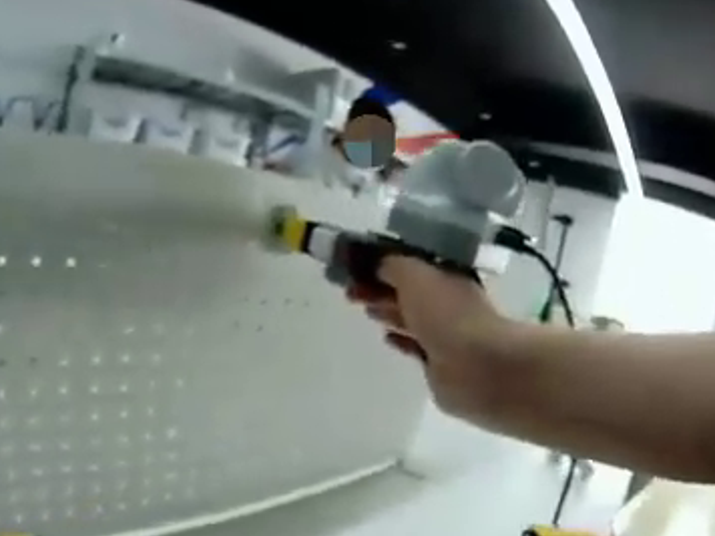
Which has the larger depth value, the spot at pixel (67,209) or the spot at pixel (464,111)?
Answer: the spot at pixel (464,111)
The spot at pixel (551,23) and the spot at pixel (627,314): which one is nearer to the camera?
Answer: the spot at pixel (551,23)
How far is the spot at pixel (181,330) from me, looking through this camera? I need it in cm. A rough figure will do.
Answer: 33 centimeters
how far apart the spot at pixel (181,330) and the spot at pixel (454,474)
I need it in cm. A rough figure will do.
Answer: 53 centimeters
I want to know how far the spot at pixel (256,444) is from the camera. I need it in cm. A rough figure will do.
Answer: 42 centimeters
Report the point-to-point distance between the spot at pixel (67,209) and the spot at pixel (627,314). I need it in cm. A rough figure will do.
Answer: 569 centimeters
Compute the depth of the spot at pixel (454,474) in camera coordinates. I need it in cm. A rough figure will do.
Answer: 65 centimeters
